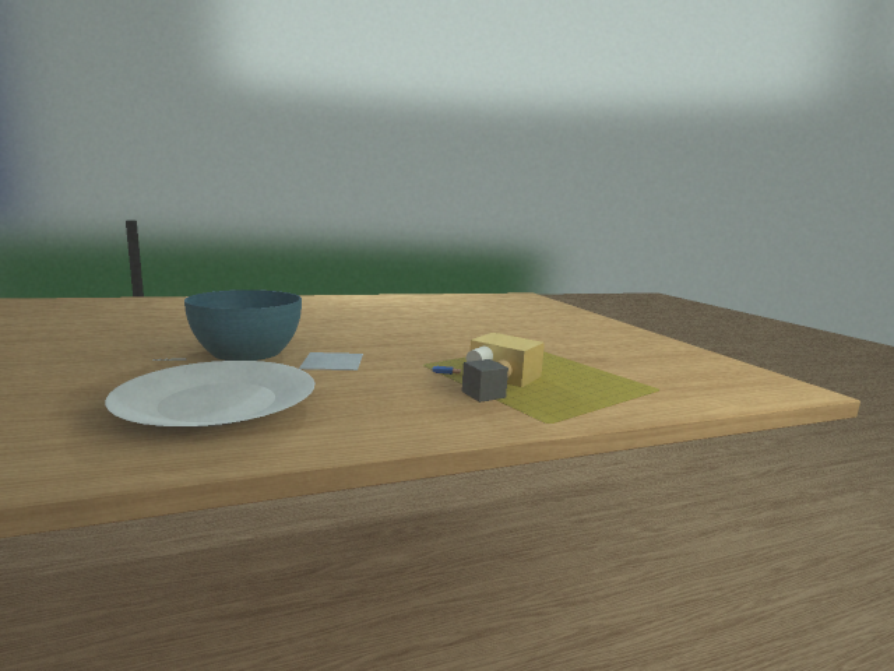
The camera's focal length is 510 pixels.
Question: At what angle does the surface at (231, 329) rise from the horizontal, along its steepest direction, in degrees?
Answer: 78°

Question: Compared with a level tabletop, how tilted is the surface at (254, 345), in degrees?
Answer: 61°

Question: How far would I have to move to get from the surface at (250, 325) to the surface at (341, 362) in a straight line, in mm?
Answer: 151 mm

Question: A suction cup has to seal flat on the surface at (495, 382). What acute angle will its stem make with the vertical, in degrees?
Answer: 90°

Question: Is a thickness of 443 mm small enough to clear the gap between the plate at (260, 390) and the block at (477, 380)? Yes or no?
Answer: No

